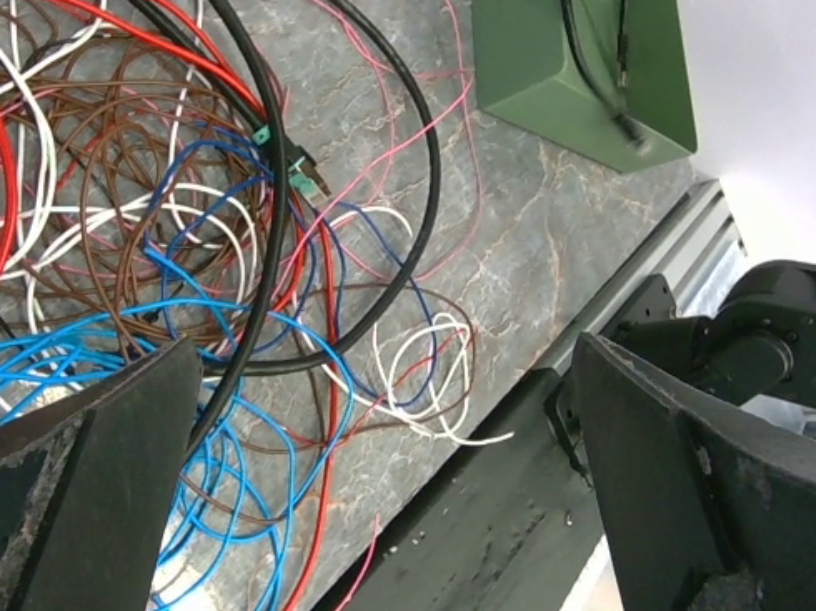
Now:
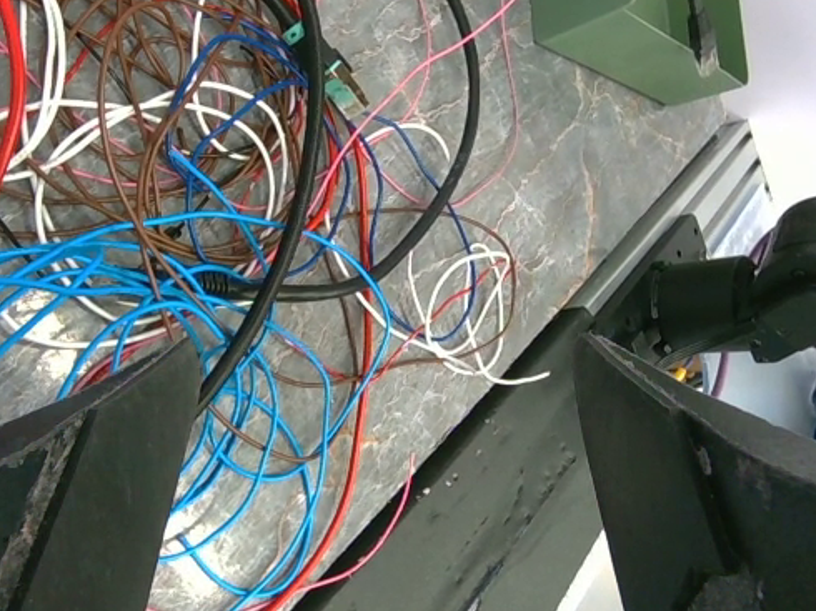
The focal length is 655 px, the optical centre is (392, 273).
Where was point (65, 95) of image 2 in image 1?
[56, 202]
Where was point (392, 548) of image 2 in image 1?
[359, 605]
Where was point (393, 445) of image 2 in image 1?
[360, 506]
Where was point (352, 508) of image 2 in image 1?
[319, 566]
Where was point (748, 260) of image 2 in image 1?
[707, 317]
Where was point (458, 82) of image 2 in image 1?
[422, 164]
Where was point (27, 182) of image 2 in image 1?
[21, 279]
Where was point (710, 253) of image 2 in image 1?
[680, 311]
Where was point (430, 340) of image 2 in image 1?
[394, 406]
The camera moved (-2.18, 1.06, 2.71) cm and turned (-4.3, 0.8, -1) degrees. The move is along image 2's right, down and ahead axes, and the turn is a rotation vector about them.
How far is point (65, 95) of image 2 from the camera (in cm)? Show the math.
In image 1: (56, 202)
Lens distortion: small
Without the rotation = (56, 202) rotated by (4.3, -0.8, 1) degrees = (42, 145)
Shift in y = 145 - 95 = 50 px
Pixels from centre = 145 - 273 = -128 px
Depth = (focal length × move down - pixels from centre × move ahead) / shift = (655 × 1.06 - (-128) × 2.71) / 50 = (694.3 - (-346.88)) / 50 = 1041.18 / 50 = 20.8 cm
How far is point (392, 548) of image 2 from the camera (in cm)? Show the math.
In image 1: (359, 605)
Lens distortion: small
Without the rotation = (359, 605) rotated by (4.3, -0.8, 1) degrees = (346, 545)
Shift in x = 346 - 392 = -46 px
Pixels from centre = 346 - 392 = -46 px
Depth = (focal length × move right - pixels from centre × move ahead) / shift = (655 × (-2.18) - (-46) × 2.71) / (-46) = (-1427.9 - (-124.66)) / (-46) = -1303.24 / (-46) = 28.3 cm
